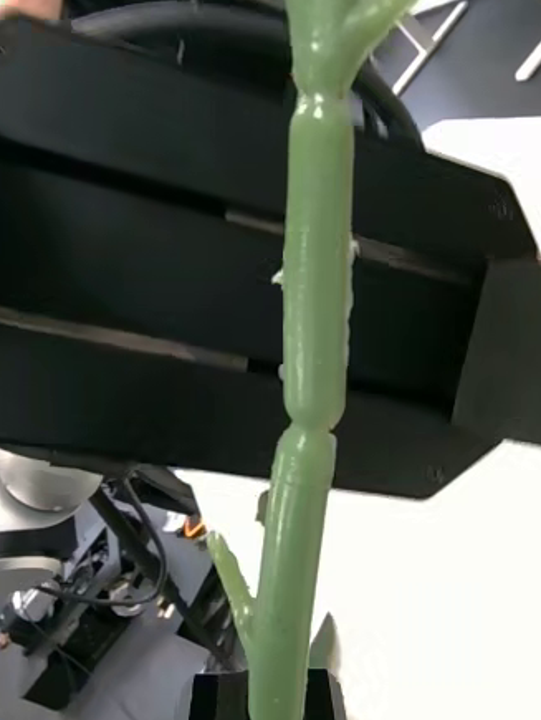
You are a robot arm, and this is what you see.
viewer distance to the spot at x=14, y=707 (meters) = 2.82
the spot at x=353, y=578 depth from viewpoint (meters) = 0.65
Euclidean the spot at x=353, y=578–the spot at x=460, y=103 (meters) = 2.71
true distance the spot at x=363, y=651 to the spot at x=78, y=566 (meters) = 2.38
